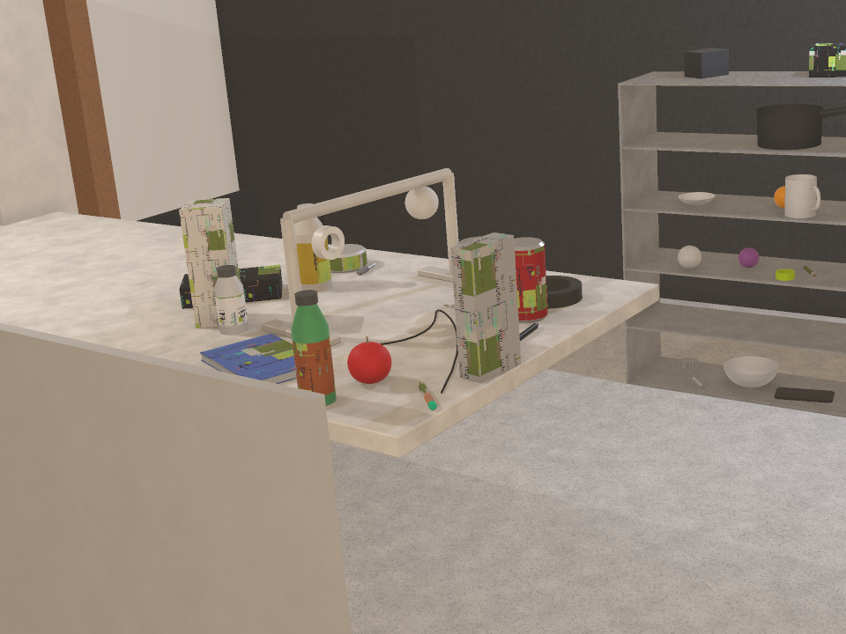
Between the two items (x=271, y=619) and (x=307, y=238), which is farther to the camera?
(x=307, y=238)

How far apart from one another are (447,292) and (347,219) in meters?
3.112

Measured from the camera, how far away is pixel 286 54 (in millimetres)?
5043

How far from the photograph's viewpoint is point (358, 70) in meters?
4.859

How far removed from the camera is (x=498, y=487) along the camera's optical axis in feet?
9.916

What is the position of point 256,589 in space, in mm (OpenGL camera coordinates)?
(-207, -339, -1499)

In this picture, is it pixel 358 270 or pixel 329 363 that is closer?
pixel 329 363

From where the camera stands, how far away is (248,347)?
181.9 centimetres

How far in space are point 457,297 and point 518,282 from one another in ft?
0.811

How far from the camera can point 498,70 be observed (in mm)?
4493

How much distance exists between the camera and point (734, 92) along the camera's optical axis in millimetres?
4010

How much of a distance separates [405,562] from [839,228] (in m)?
2.057

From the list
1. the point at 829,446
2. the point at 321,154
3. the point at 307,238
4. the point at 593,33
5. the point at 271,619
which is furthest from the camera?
the point at 321,154

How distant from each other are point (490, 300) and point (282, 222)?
0.384 metres

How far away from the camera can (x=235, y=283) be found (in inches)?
75.23

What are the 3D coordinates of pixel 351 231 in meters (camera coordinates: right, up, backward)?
(-0.306, 0.366, -5.132)

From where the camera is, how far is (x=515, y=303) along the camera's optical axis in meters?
1.665
